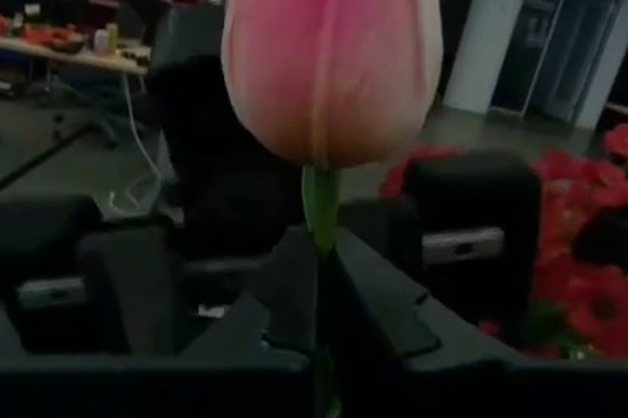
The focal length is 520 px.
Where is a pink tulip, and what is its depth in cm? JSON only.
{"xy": [331, 11], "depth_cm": 8.3}
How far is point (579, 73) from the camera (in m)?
5.532
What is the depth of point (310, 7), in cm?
8.3
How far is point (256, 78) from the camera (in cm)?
8.8
